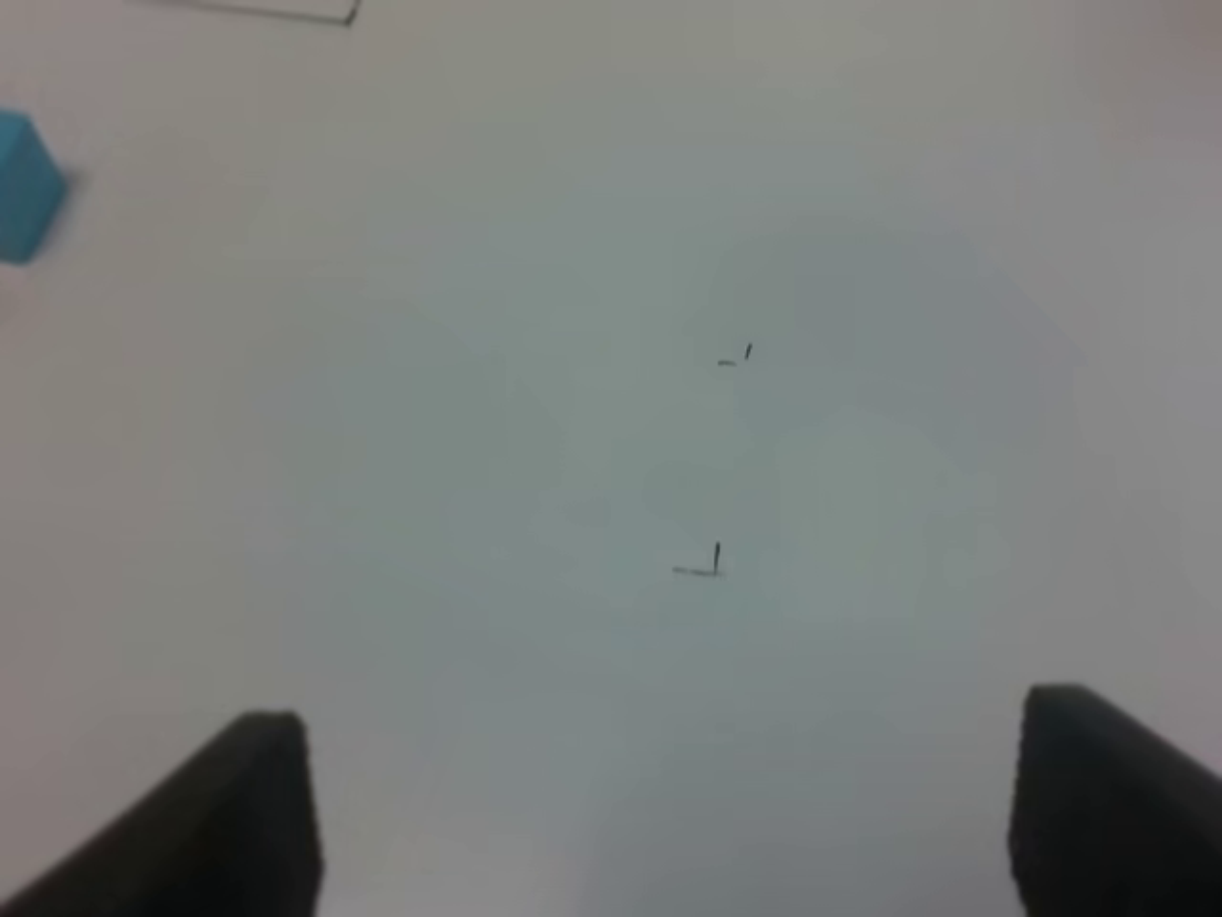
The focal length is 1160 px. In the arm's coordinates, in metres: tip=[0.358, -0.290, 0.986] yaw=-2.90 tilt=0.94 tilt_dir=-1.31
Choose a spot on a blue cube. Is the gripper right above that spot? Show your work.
Blue cube: pixel (31, 182)
Going straight down, the gripper lands: below the picture
Gap right in the picture ~ -0.212 m
Gap up in the picture ~ 0.278 m
Picture right, in the arm's axes = (cos(yaw), sin(yaw)) = (cos(-2.90), sin(-2.90)) = (-0.971, -0.239)
Picture up, in the arm's axes = (-sin(yaw), cos(yaw)) = (0.239, -0.971)
Move = gap right * picture right + gap up * picture up = -0.212 * (-0.971, -0.239) + 0.278 * (0.239, -0.971) = (0.272, -0.219) m
Goal = tip + move = (0.358, -0.290) + (0.272, -0.219) = (0.630, -0.509) m
Distance to move = sqrt(0.272**2 + (-0.219)**2) = 0.349 m
Lined up (within 0.02 m)? 0.349 >= 0.02, so no
